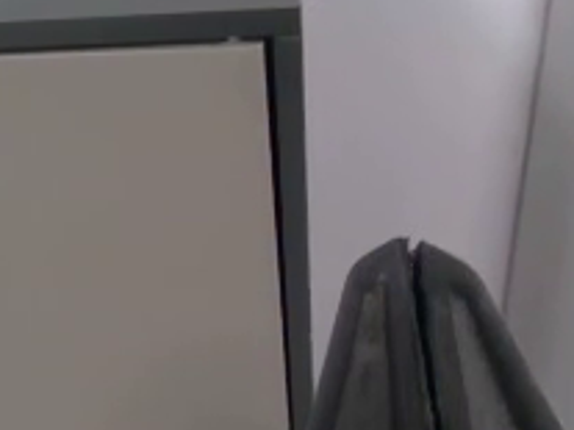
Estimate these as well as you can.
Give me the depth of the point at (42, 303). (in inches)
13.2 inches.
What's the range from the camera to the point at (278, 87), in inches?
11.2 inches.
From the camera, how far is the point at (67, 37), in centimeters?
27.9 centimeters.
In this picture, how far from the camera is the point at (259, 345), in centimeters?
34.4 centimeters.
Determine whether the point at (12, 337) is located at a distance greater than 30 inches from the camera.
No.
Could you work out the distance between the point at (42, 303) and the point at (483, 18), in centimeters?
33.9 centimeters.
